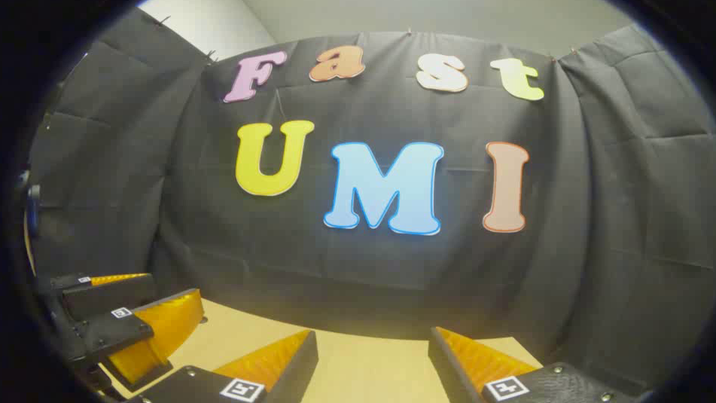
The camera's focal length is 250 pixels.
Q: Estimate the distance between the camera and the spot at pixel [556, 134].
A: 617 millimetres
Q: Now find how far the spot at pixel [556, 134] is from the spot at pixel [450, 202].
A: 521 millimetres
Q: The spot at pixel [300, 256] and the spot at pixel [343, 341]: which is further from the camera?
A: The spot at pixel [300, 256]
